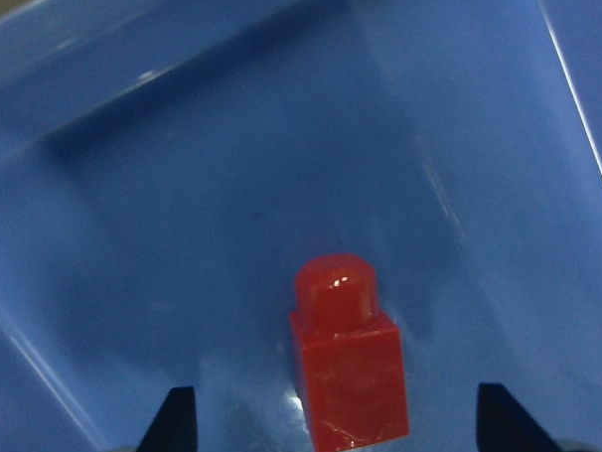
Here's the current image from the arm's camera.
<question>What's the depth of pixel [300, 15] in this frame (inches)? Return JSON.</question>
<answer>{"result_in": 5.8}</answer>
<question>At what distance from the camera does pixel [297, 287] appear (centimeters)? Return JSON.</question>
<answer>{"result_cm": 15.0}</answer>
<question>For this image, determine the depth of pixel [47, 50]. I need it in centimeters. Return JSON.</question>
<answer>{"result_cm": 11.8}</answer>
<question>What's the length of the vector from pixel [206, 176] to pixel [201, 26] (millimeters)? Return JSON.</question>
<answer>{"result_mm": 45}</answer>
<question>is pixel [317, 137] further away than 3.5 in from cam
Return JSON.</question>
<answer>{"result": true}</answer>
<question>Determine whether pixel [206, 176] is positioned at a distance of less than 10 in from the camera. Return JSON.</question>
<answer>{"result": true}</answer>
